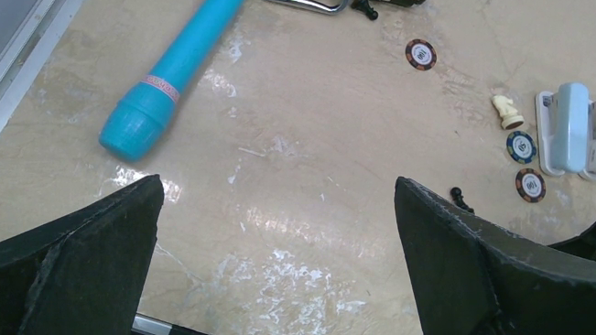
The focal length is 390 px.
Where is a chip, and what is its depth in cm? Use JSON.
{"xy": [529, 182], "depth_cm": 44.9}
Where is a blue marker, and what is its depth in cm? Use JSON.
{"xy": [138, 120], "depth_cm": 32.1}
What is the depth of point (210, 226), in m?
0.350
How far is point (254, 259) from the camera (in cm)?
35.2
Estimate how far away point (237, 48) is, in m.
0.408
